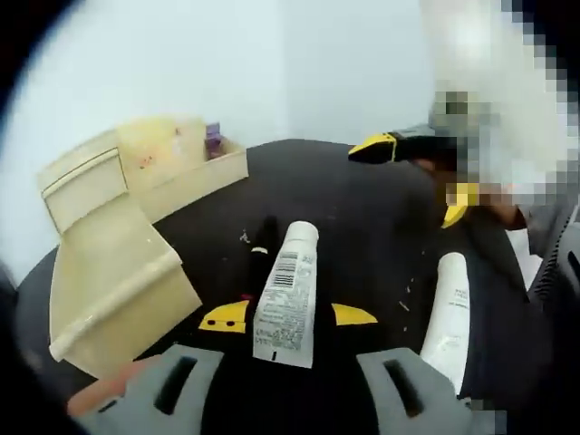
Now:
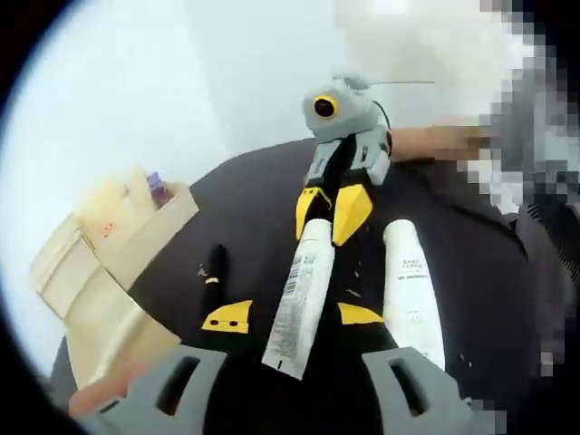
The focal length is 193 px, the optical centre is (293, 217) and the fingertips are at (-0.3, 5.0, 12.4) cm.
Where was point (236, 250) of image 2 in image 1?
[284, 228]
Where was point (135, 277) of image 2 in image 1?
[160, 218]
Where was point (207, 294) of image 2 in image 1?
[251, 261]
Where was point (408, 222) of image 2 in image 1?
[463, 257]
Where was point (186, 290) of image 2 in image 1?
[219, 252]
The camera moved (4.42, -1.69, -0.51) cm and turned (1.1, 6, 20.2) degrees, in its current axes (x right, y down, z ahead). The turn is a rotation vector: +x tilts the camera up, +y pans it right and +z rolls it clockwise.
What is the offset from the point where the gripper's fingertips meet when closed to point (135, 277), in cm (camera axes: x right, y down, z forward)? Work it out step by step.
In image 1: (160, 218)
Lens distortion: too large to triangulate
Estimated depth ≈ 21.4 cm
Right of the camera ≈ -24.8 cm
Down from the camera ≈ 9.4 cm
From the fingertips = (right, down, depth) - fingertips = (-24.8, 9.4, 21.4) - (-0.3, 5.0, 12.4) = (-24.5, 4.4, 9.0) cm
Between the fingers? no
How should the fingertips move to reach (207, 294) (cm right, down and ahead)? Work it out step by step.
In image 1: (251, 261)
Lens distortion: too large to triangulate
Estimated depth ≈ 15.3 cm
Right of the camera ≈ -7.8 cm
Down from the camera ≈ 6.9 cm
From the fingertips = (right, down, depth) - fingertips = (-7.8, 6.9, 15.3) - (-0.3, 5.0, 12.4) = (-7.5, 1.9, 2.9) cm
Between the fingers? no
